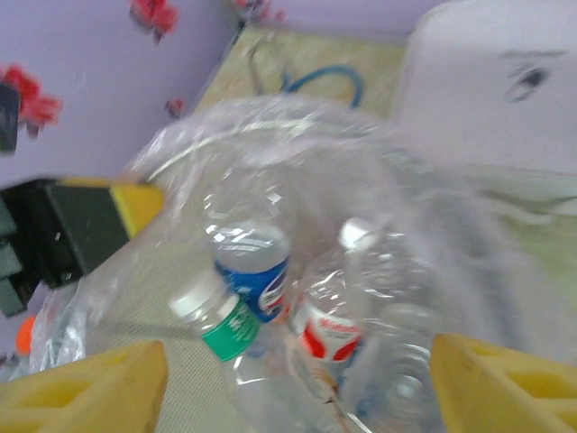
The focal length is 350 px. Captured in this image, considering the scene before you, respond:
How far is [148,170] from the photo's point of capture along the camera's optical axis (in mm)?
233

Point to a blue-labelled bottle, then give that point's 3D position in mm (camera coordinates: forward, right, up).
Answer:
(254, 271), at (257, -27, -40)

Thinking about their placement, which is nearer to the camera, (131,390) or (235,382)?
(131,390)

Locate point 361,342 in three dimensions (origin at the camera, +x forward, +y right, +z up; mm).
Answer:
(283, 57, -101)

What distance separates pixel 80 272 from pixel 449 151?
338 millimetres

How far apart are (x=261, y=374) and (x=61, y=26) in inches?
23.50

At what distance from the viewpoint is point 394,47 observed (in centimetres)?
54.2

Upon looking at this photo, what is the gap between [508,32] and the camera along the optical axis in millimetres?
372

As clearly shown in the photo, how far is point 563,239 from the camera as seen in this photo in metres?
0.365

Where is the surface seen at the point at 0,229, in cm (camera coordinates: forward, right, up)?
(18.1, -15.2, -0.7)

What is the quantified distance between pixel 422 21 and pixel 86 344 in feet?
1.575

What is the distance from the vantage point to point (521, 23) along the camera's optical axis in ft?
1.215

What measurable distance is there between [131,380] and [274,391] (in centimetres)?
20.3

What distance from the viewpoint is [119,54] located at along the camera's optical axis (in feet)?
2.011

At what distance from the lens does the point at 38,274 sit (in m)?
0.205

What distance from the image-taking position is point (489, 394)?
0.067 metres

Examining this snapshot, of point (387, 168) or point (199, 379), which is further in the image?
point (199, 379)

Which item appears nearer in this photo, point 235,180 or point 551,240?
point 235,180

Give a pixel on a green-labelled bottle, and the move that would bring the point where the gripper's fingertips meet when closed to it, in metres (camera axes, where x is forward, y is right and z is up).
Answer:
[226, 327], offset (0.151, -0.047, -0.041)

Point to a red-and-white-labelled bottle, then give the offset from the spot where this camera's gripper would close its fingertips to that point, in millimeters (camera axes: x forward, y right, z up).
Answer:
(326, 333), offset (196, 28, -59)
